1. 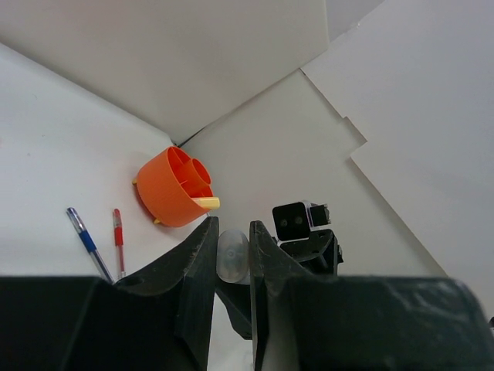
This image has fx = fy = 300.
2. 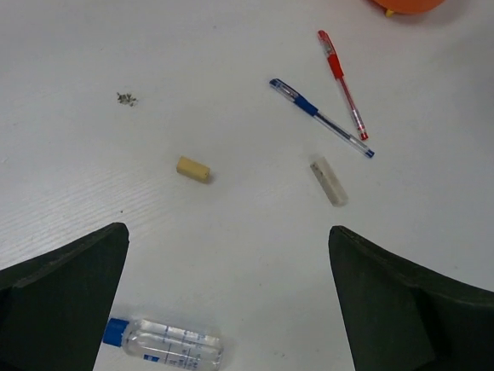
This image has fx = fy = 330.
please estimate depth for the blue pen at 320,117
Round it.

From where the picture was taken, the blue pen at 320,117 is about 40 cm away.

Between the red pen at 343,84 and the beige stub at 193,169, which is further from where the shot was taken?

Depth comparison of the beige stub at 193,169 and the red pen at 343,84: the farther is the red pen.

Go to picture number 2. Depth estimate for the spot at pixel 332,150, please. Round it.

The scene depth at the spot at pixel 332,150 is 39 cm.

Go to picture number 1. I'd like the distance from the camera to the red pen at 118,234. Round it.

The red pen at 118,234 has a depth from the camera of 45 cm.

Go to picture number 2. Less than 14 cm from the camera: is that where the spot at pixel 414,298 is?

Yes

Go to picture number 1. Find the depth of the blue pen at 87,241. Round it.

The range from the camera to the blue pen at 87,241 is 39 cm.

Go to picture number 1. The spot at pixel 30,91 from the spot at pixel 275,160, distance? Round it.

The Euclidean distance from the spot at pixel 30,91 to the spot at pixel 275,160 measures 62 cm.

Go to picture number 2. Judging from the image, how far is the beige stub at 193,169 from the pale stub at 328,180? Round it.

The direct distance between the beige stub at 193,169 and the pale stub at 328,180 works out to 14 cm.

